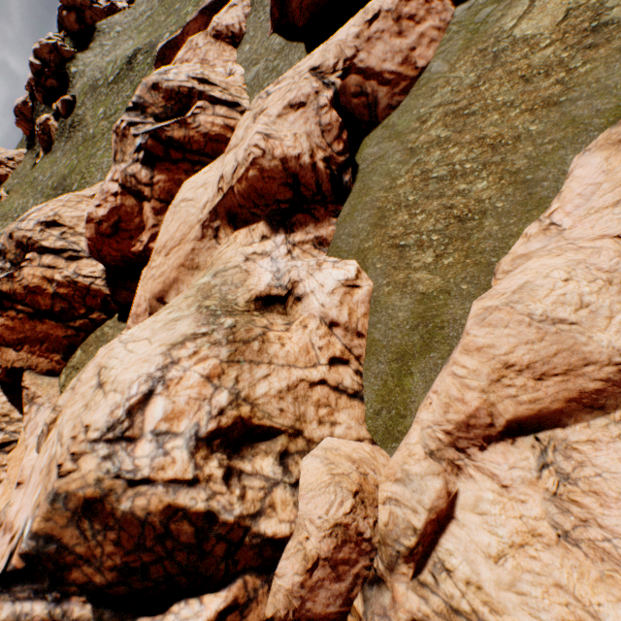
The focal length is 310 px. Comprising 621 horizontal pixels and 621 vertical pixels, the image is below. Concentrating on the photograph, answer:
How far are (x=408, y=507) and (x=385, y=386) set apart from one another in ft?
12.6

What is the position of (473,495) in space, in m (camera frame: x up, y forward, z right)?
(-4.06, 6.82, 3.59)

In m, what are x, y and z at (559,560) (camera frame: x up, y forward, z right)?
(-4.42, 5.49, 4.40)

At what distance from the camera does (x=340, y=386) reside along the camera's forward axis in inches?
403

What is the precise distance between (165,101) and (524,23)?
21.4 meters

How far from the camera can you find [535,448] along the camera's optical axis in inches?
250

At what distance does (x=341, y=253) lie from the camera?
1287 cm

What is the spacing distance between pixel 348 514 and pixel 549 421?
15.7ft

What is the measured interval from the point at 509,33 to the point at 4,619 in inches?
945

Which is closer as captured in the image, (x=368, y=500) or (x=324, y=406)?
(x=368, y=500)

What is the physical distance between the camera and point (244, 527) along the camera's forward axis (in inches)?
284

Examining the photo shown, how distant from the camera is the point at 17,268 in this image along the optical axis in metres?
25.7

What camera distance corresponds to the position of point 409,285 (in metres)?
10.9

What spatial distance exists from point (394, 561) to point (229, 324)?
737 centimetres

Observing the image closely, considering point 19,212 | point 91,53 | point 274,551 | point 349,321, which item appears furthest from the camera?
point 91,53

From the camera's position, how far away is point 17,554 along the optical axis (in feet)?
23.4

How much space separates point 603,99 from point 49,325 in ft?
110

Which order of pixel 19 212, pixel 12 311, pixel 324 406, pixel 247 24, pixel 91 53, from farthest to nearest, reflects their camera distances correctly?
pixel 91 53 → pixel 19 212 → pixel 247 24 → pixel 12 311 → pixel 324 406

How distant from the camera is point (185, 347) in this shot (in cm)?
927

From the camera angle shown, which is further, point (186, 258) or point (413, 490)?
point (186, 258)

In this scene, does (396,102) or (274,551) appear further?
(396,102)

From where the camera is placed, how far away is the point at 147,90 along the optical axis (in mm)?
22062

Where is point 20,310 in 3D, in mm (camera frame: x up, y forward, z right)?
(38, 24109, -22490)
